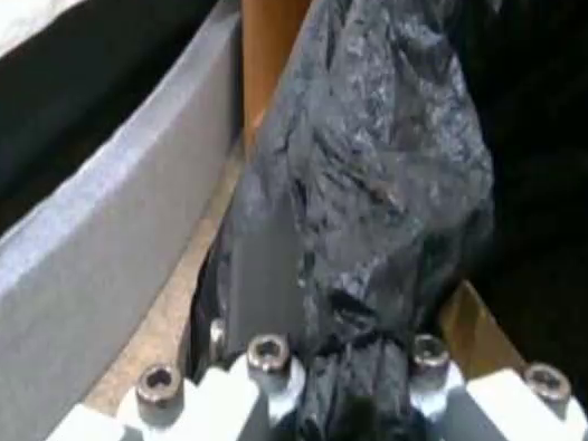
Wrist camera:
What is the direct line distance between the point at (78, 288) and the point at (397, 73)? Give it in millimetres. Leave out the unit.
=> 511
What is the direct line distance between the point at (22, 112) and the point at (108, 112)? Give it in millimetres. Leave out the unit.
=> 124
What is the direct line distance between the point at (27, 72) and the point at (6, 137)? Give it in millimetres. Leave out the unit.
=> 51
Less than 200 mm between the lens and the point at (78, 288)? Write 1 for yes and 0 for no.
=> 0
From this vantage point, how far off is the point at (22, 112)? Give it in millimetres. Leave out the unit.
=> 499
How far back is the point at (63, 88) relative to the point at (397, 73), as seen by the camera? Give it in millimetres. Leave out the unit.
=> 415
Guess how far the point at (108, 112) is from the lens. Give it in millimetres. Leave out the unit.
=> 615
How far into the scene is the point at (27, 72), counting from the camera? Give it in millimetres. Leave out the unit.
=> 497
